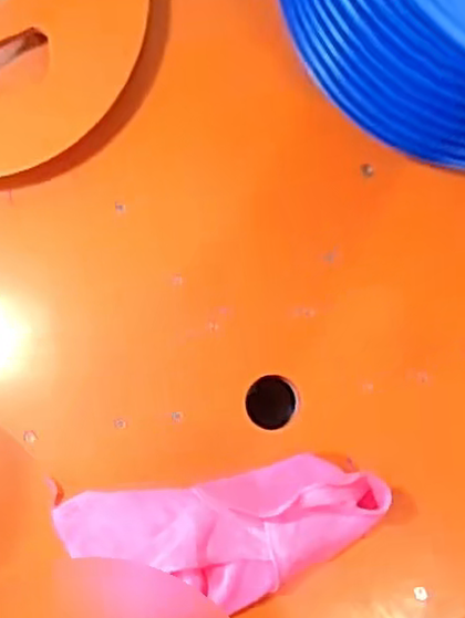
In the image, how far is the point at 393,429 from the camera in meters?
0.64

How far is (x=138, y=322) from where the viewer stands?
0.63 m

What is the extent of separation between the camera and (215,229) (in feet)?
2.11

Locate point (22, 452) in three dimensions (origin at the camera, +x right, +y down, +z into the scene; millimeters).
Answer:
(-169, 115, 603)

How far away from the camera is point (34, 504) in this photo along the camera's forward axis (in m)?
0.61

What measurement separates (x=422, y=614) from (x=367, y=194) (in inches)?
13.61

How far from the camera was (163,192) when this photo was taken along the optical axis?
0.64m

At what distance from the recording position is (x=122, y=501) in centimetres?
59.8

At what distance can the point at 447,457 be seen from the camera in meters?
0.64

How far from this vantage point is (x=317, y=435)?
0.63 m

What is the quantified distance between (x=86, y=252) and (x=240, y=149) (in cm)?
14.7

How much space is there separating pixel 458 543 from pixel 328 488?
0.14 meters

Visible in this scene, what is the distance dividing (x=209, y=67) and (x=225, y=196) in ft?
0.33

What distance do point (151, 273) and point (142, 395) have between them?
0.10 metres

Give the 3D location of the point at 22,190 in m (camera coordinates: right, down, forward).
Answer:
(-0.165, -0.090, 0.625)

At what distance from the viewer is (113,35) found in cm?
63.5

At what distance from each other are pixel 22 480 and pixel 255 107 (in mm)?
349

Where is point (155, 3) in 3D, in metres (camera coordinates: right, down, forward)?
(-0.063, -0.232, 0.666)
